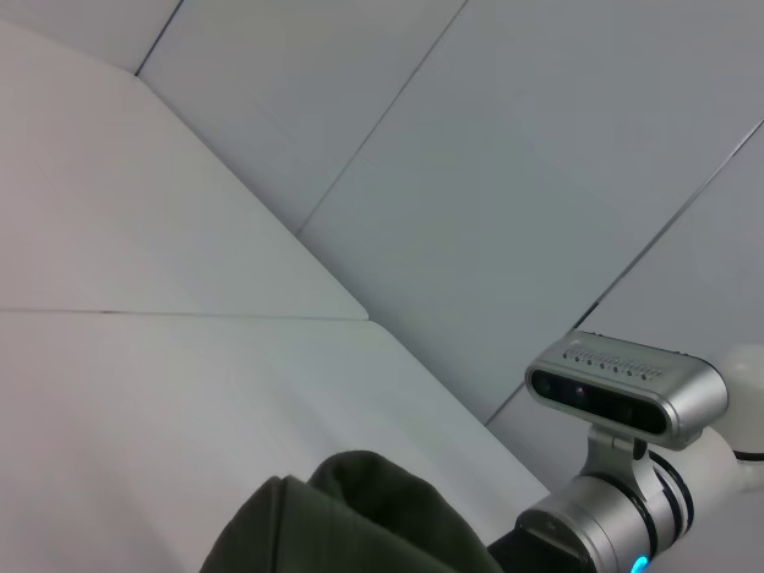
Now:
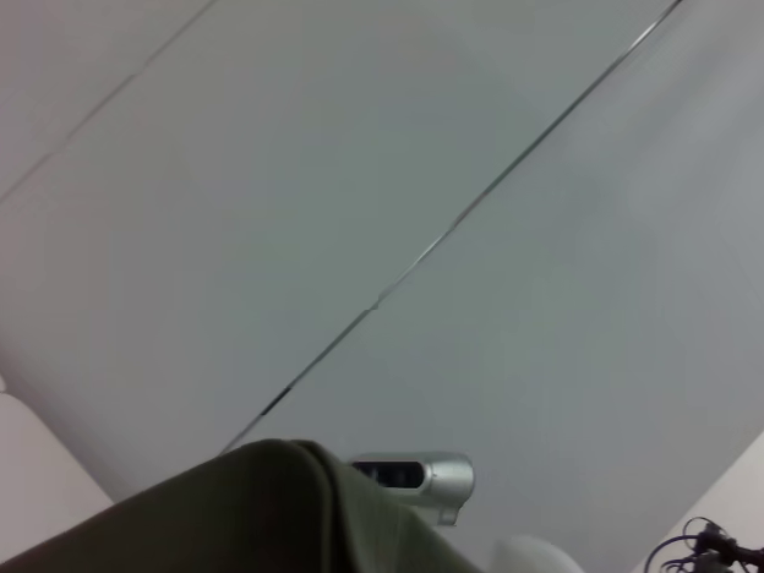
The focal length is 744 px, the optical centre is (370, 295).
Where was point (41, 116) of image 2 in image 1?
[368, 96]
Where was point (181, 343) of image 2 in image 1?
[497, 271]
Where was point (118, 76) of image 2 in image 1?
[424, 49]
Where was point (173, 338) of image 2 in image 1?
[490, 267]
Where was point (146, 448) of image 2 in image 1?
[477, 359]
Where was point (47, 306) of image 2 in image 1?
[389, 250]
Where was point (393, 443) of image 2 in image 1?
[702, 348]
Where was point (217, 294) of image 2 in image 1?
[524, 226]
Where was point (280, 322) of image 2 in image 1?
[583, 245]
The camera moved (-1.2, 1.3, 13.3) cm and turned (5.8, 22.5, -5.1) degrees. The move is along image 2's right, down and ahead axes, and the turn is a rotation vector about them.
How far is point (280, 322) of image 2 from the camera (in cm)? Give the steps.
Same point in image 1: (583, 245)
Lens distortion: small
Without the rotation = (583, 245) rotated by (-5.8, -22.5, 5.1) degrees = (285, 327)
Parallax in x = 285 − 280 = 5 px, too small to triangulate
Depth by eye ≈ 81.8 cm
